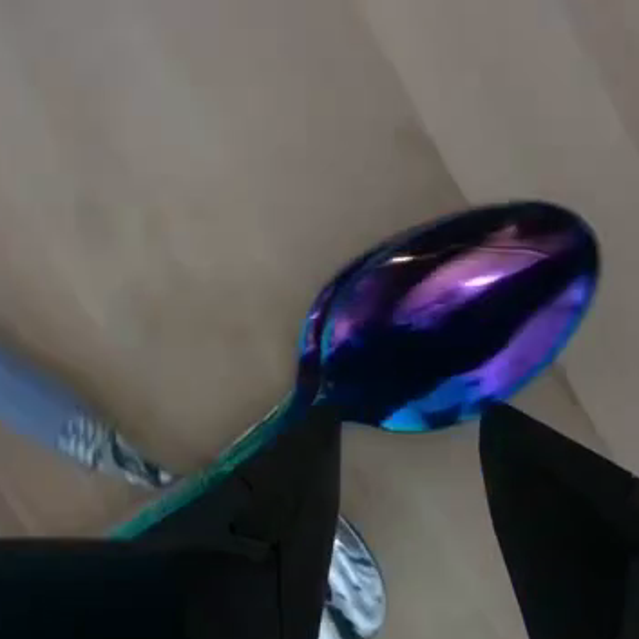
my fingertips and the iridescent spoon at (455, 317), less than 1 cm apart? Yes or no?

No

